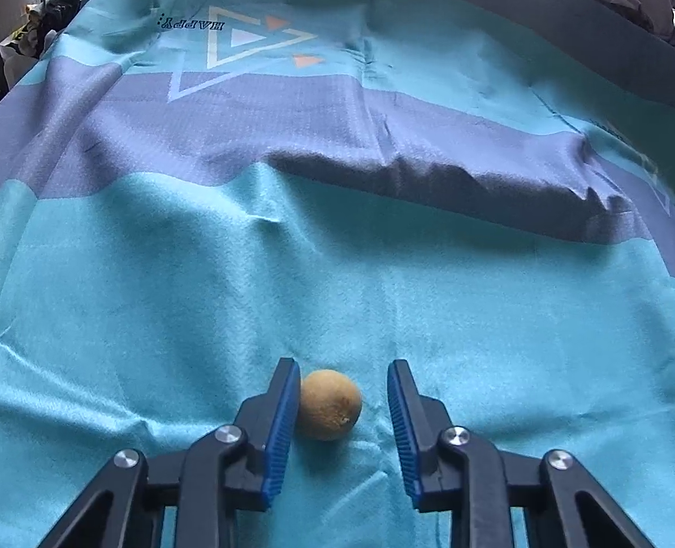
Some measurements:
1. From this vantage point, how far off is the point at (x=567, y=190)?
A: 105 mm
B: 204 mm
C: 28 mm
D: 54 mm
B
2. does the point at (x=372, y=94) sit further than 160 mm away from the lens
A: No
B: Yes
B
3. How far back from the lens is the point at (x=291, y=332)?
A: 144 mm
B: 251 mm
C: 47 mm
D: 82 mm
A
